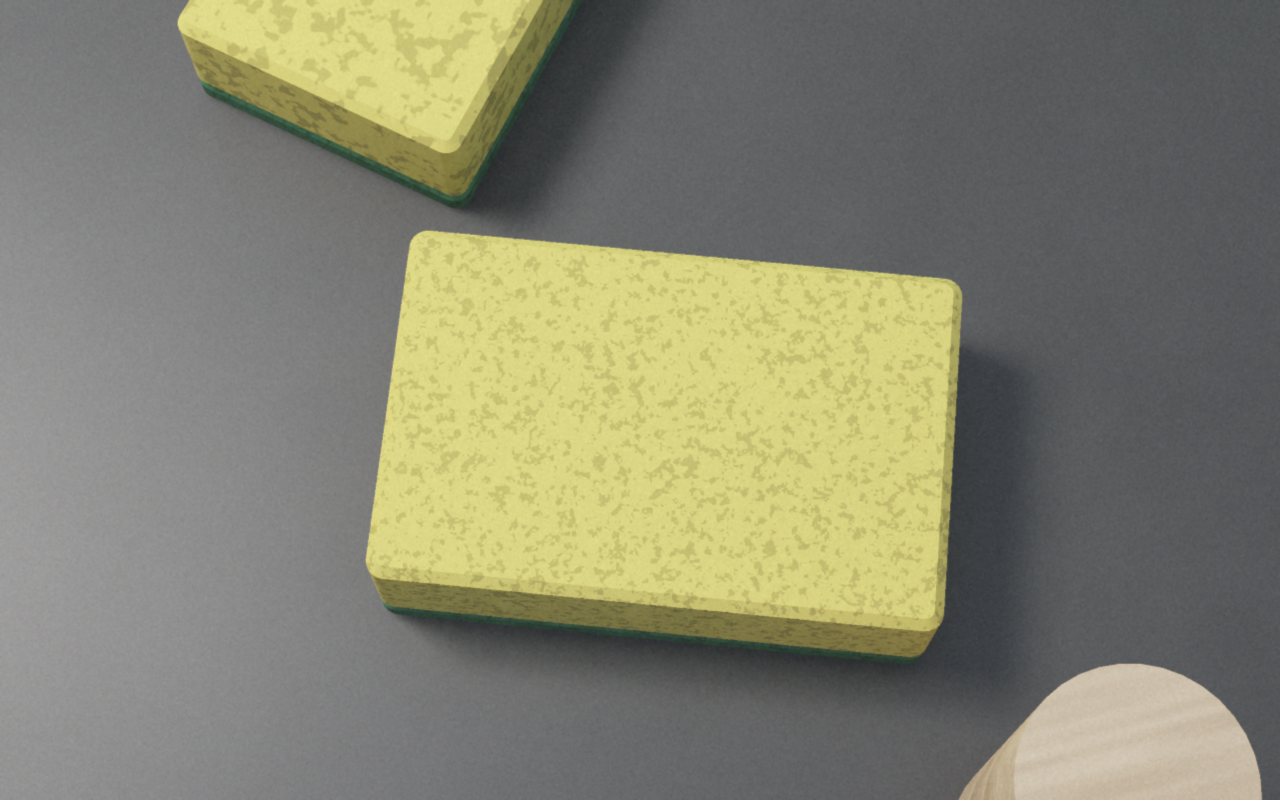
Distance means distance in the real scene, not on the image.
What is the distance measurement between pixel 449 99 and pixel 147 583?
117mm

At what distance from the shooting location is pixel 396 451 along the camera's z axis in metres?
0.445

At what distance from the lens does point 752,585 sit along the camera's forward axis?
0.437 m

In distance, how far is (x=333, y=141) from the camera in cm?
49.3

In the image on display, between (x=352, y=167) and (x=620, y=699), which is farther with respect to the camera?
(x=352, y=167)

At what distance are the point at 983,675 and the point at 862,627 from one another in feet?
0.134

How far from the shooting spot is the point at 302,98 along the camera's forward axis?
478 mm

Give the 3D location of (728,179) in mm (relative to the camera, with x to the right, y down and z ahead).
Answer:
(19, -48, 500)

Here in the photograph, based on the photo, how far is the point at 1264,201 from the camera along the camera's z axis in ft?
1.637

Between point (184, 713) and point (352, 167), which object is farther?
point (352, 167)

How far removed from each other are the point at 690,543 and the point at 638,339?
0.043 m

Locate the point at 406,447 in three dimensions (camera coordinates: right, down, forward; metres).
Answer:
(-0.045, 0.009, 0.445)

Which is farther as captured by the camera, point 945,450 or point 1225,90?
point 1225,90

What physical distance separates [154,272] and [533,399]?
0.323ft

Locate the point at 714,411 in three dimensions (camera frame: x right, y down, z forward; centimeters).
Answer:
(1.5, 0.2, 44.8)

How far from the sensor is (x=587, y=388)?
1.473 feet

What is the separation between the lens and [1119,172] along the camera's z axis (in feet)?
1.643

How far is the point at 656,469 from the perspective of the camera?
44.4 cm

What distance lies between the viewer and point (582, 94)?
0.506 metres

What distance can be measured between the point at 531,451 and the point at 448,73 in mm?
84

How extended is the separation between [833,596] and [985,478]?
59 millimetres
